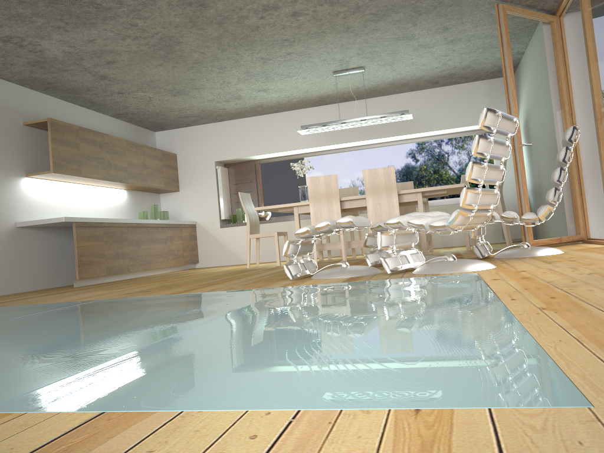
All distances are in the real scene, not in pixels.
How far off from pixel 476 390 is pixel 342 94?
737 centimetres

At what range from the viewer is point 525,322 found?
1.45 meters

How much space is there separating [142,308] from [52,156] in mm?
4072

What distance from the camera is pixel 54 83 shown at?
6.29 m

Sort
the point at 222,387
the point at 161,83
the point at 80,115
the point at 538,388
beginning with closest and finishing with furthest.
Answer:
the point at 538,388 → the point at 222,387 → the point at 161,83 → the point at 80,115

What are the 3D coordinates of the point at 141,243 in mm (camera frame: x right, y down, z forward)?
(-2236, 454, 7300)

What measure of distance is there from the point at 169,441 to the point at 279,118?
8.11m

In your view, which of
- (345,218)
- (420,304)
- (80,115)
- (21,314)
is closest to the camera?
(420,304)

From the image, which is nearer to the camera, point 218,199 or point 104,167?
point 104,167

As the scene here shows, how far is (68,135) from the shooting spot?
6.44 metres

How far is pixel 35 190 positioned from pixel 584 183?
246 inches

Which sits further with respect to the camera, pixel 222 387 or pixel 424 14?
pixel 424 14

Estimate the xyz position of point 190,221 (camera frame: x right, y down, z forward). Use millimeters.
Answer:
(-1867, 179, 8779)

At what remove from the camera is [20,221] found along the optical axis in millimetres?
6041

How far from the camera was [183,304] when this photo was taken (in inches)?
113

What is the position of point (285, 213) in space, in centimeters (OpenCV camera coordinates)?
(-28, 5, 903)

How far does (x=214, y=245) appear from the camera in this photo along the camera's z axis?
889 cm

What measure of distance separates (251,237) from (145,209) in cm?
265

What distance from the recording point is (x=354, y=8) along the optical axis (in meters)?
4.99

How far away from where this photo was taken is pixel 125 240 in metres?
6.93

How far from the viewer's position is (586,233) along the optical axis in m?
5.43

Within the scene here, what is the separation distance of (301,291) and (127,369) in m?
1.69

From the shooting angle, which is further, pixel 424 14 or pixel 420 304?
pixel 424 14
